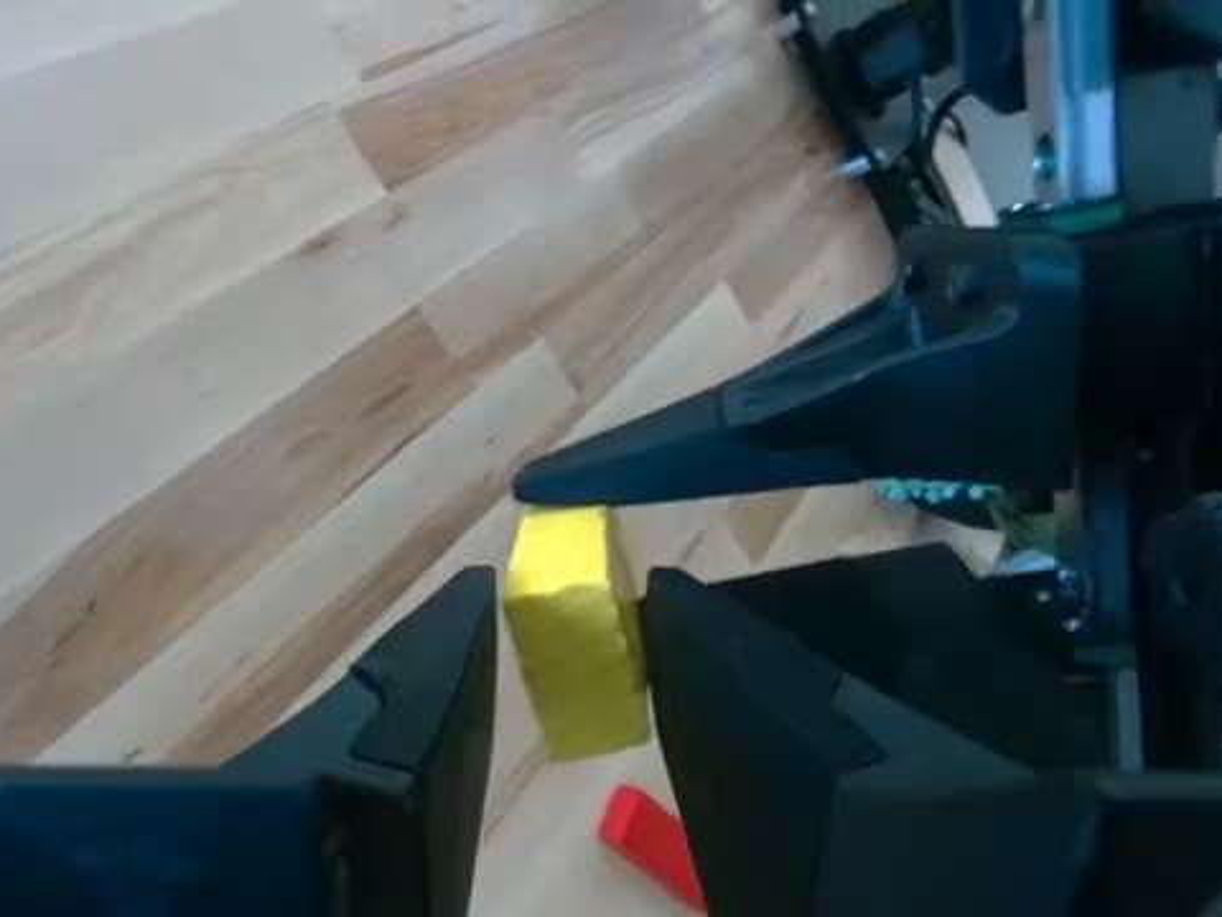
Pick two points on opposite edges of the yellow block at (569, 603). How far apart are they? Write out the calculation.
Actual size: about 3.7 cm
Edges: (558, 509), (588, 754)
Size in pixels = sqrt((588 - 558)^2 + (754 - 509)^2) = 247 px
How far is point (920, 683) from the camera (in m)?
0.124
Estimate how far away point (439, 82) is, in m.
0.374
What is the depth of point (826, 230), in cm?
54.7
